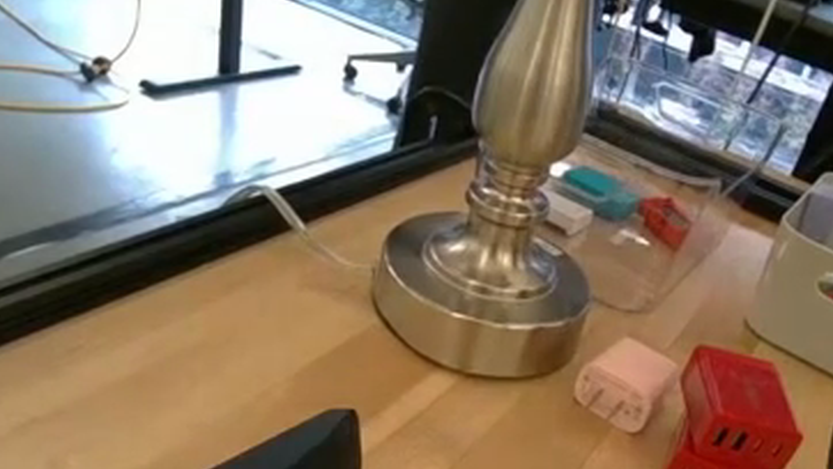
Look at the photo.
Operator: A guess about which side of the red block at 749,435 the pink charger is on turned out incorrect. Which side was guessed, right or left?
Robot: Right.
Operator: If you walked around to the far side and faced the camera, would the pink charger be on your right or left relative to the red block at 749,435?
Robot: Right.
